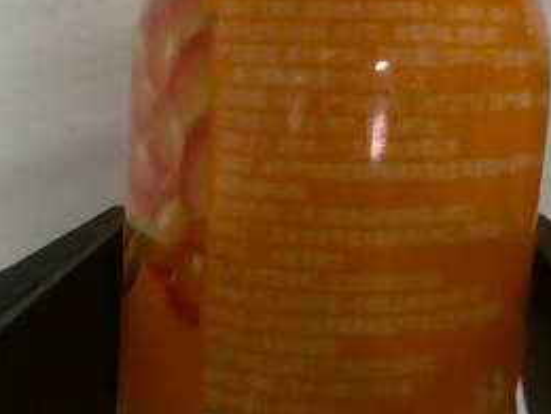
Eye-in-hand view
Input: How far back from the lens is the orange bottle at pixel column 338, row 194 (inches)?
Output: 4.0
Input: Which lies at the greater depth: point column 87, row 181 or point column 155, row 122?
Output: point column 87, row 181
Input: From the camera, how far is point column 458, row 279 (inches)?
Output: 4.2
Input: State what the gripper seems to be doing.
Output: It seems to be grasping, or getting ready to grasp, an orange container.
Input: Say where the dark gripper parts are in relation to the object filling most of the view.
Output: On either side of it
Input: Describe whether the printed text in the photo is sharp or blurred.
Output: The printed text is blurred and can't be read.
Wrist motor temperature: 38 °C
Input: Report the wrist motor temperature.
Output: The wrist motor temperature is 38 °C.
